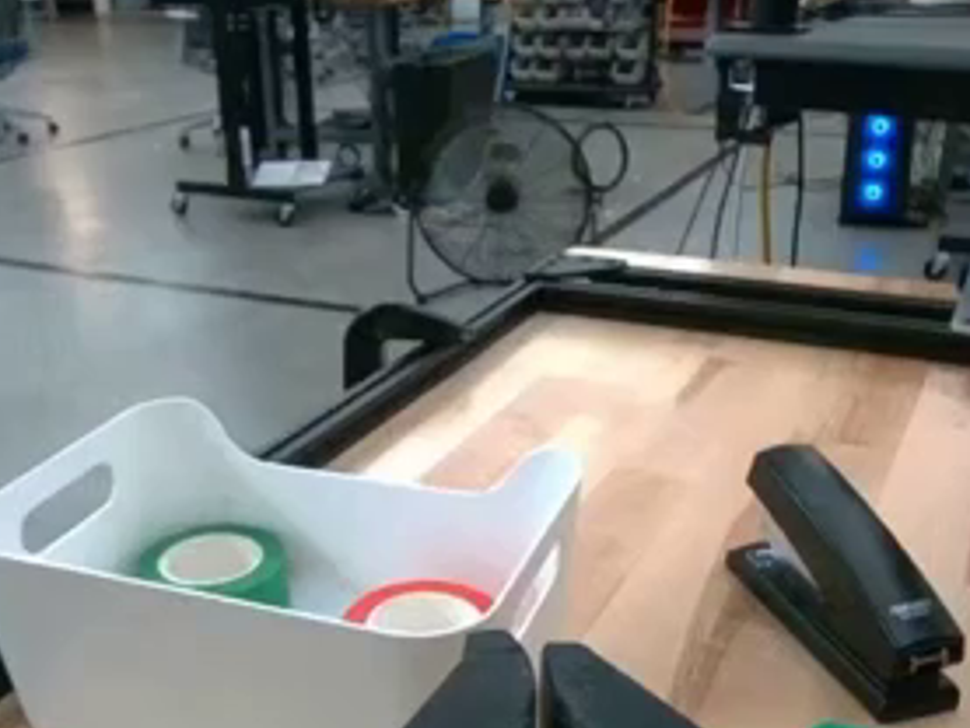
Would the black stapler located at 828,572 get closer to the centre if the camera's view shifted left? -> no
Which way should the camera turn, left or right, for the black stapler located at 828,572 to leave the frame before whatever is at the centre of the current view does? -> left
